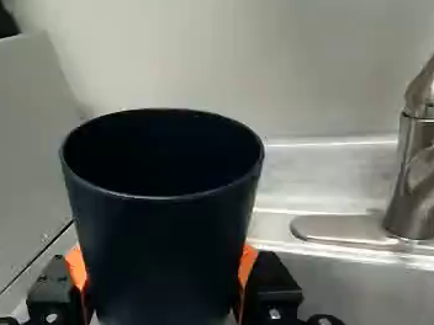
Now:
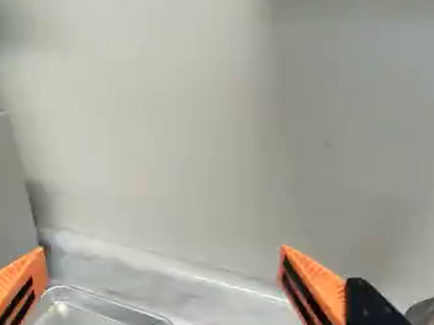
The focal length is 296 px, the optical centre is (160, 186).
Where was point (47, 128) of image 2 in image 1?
[79, 49]
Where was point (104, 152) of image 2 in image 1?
[128, 54]
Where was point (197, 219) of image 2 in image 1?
[219, 92]
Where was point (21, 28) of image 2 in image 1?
out of view
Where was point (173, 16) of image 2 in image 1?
out of view
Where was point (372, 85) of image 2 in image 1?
out of view
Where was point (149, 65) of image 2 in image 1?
out of view
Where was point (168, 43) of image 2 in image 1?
out of view
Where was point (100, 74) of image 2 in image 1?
out of view
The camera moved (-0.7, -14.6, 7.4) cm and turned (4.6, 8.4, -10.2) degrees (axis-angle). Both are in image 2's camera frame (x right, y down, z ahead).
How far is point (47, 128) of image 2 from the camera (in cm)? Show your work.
Match in image 1: (79, 49)
Lens distortion: small
Without the rotation = (79, 49) rotated by (-4.6, -8.4, 10.2) degrees = (59, 55)
Disparity in y = 55 - 128 = -73 px
Pixels from centre = 55 - 186 = -131 px
Depth = (focal length * move down - pixels from centre * move ahead) / disparity = (296 * (-14.6) - (-131) * 7.4) / (-73) = (-4321.6 - (-969.4)) / (-73) = -3352.2 / (-73) = 45.9 cm
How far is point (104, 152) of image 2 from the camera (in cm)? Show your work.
Match in image 1: (128, 54)
Lens distortion: small
Without the rotation = (128, 54) rotated by (-4.6, -8.4, 10.2) degrees = (107, 72)
Disparity in y = 72 - 152 = -80 px
Pixels from centre = 72 - 186 = -114 px
Depth = (focal length * move down - pixels from centre * move ahead) / disparity = (296 * (-14.6) - (-114) * 7.4) / (-80) = (-4321.6 - (-843.6)) / (-80) = -3478 / (-80) = 43.5 cm
